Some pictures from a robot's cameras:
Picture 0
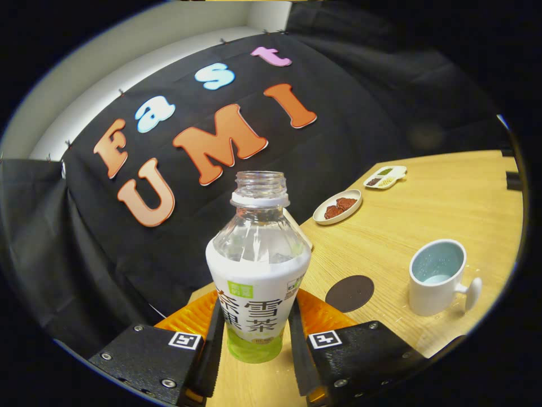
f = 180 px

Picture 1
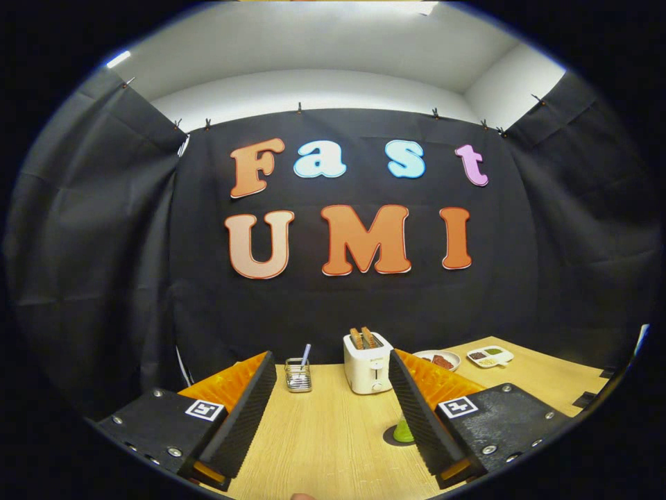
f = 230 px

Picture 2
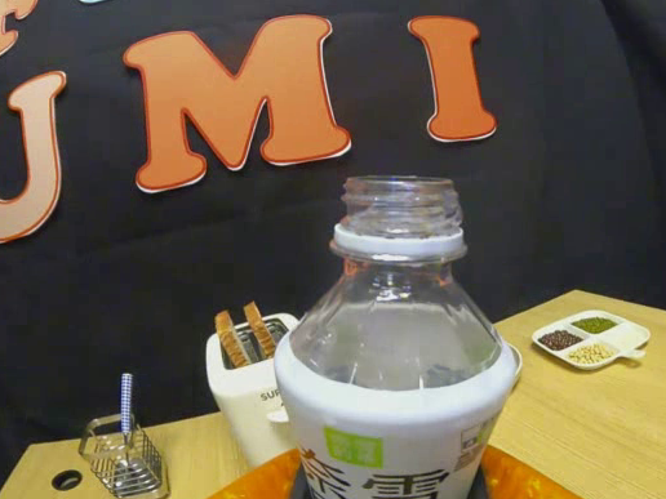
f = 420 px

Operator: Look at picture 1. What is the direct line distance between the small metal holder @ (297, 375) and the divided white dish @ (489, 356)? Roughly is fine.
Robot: Going straight from the small metal holder @ (297, 375) to the divided white dish @ (489, 356) covers 65 cm.
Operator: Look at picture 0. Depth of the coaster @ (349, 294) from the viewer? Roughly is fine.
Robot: Looking through the camera, the coaster @ (349, 294) is about 28 cm away.
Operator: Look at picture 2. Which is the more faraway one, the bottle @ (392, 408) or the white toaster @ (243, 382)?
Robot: Of the bottle @ (392, 408) and the white toaster @ (243, 382), the more remote from the camera is the white toaster.
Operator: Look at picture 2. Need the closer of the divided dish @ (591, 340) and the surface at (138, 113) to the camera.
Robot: Of the divided dish @ (591, 340) and the surface at (138, 113), the shallower in depth is the divided dish @ (591, 340).
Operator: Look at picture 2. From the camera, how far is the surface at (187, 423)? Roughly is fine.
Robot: The depth of the surface at (187, 423) is 52 cm.
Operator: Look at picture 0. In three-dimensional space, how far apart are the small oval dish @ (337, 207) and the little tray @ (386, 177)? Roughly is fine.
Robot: The actual distance between the small oval dish @ (337, 207) and the little tray @ (386, 177) is close to 25 cm.
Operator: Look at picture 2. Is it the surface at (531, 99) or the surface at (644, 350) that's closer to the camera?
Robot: Of the surface at (531, 99) and the surface at (644, 350), the camera is closer to the surface at (644, 350).
